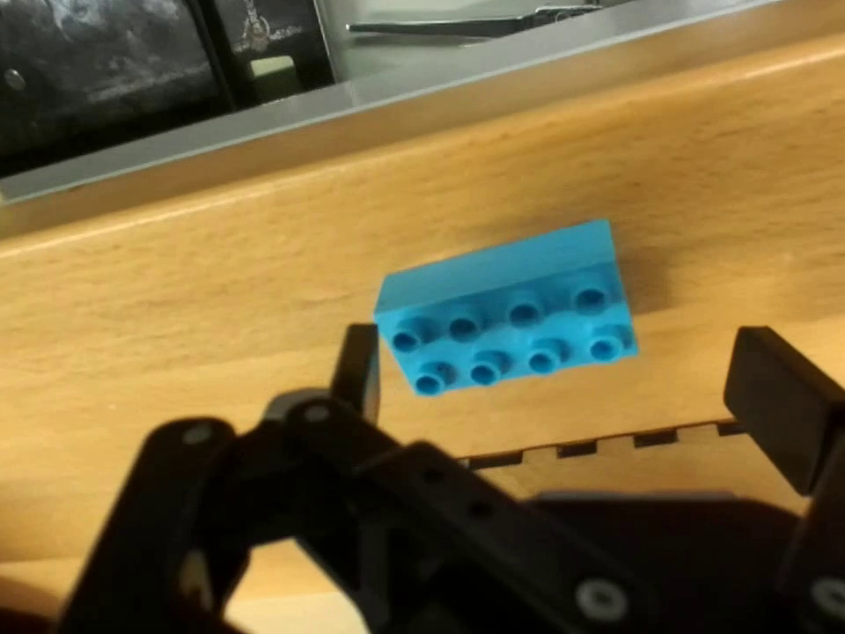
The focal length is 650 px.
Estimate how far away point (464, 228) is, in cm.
18.8
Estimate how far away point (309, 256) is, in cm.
20.1
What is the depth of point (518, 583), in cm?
7.0
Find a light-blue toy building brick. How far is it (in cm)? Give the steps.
Location: (503, 303)
Opposite edges: (486, 248), (516, 379)
Size in pixels = √((516 − 486)² + (379 − 248)²) = 134 px
True size ≈ 3.7 cm
Distance = focal length × true size ÷ size in pixels = 650 × 3.7 ÷ 134 = 17.9 cm
